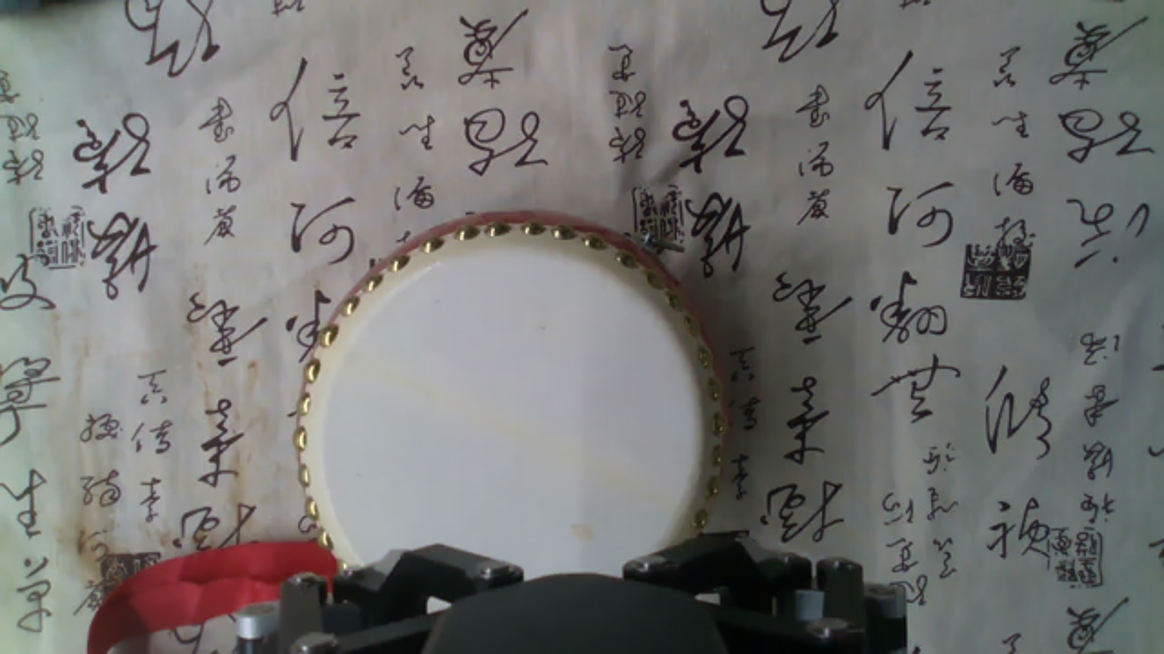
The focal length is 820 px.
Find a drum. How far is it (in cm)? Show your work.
Location: (511, 426)
Endpoints: (304, 379), (724, 407)
Apparent size = √((724 - 304)² + (407 - 379)²) = 421 px
Physical size ≈ 15.8 cm
Depth = focal length × physical size / apparent size = 820 × 15.8 / 421 = 30.8 cm
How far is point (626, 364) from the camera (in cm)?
30.4
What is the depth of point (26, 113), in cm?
40.5
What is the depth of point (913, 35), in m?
0.41
